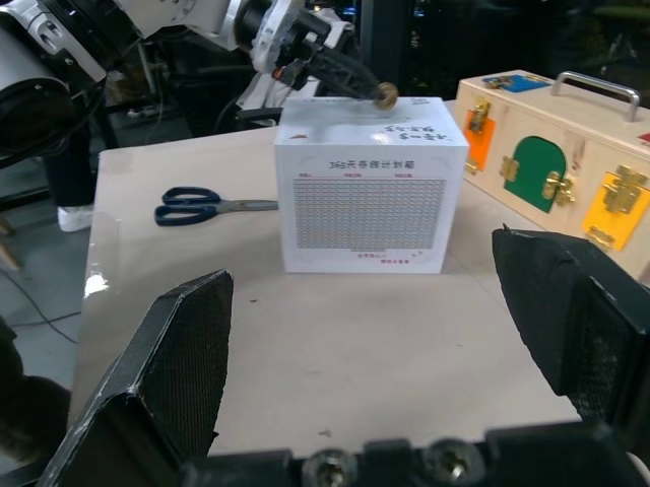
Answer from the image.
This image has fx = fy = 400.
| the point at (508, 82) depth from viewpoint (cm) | 50.7 |
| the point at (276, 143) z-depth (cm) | 33.2 |
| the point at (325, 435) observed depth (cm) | 27.8 |
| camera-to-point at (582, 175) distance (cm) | 40.3 |
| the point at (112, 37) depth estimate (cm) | 28.5 |
